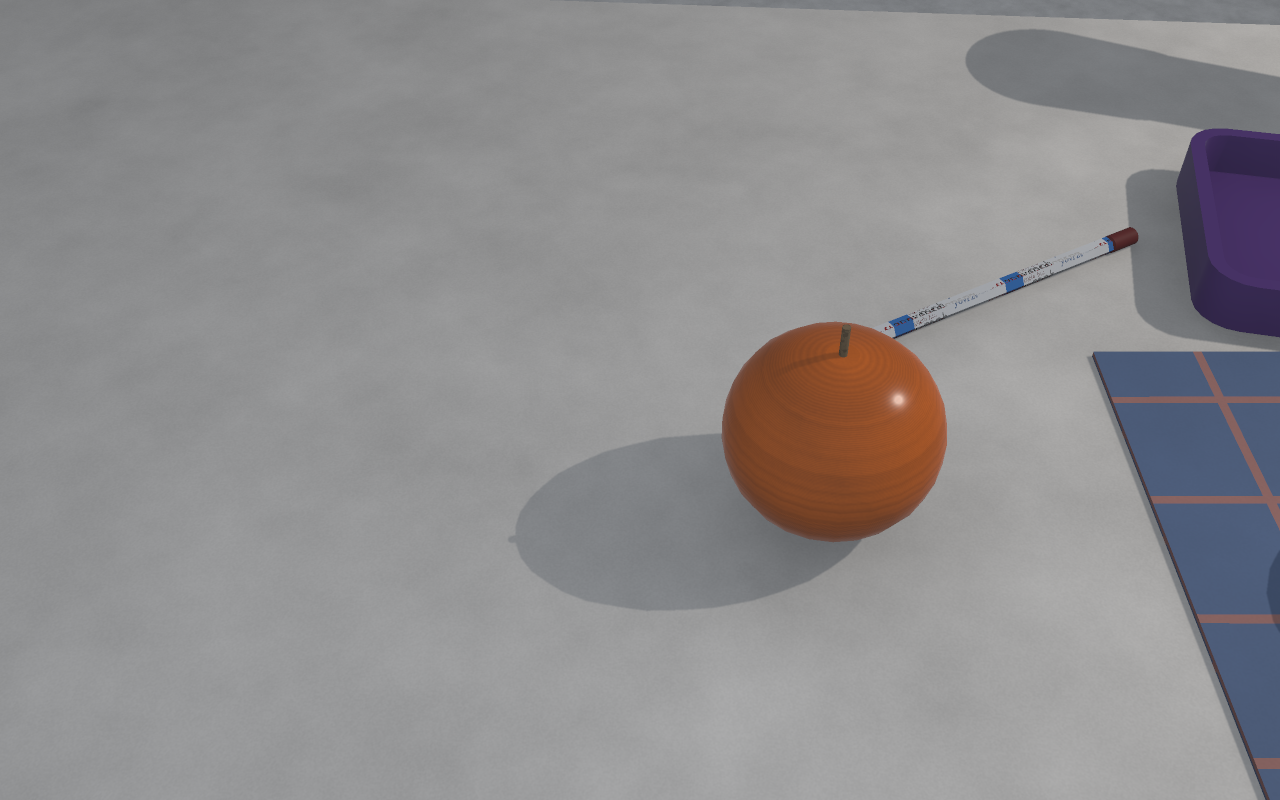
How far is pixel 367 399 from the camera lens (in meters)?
0.416

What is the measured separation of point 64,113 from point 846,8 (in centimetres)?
237.1

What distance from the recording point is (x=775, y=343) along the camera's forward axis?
0.348 metres

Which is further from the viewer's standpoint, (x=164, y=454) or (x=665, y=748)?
(x=164, y=454)

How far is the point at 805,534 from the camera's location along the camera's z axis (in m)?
0.346

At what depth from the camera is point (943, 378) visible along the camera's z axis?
1.372 feet

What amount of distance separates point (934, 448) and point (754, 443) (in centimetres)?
5.1

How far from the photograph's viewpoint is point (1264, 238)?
1.529ft

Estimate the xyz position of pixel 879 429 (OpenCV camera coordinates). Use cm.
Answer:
(6.6, 0.8, 32.5)

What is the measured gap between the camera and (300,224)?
0.494 m

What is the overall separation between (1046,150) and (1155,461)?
7.57 inches

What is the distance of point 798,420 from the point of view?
0.327 meters

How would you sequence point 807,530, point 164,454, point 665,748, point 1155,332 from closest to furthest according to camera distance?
point 665,748 → point 807,530 → point 164,454 → point 1155,332

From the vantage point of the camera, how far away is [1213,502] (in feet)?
1.218

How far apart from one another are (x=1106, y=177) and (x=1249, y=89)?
0.376ft

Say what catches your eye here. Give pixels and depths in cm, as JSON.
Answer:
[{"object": "pencil", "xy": [1008, 284], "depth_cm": 44.7}]

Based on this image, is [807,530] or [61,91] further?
[61,91]

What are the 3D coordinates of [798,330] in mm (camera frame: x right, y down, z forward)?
(47, -21, 351)
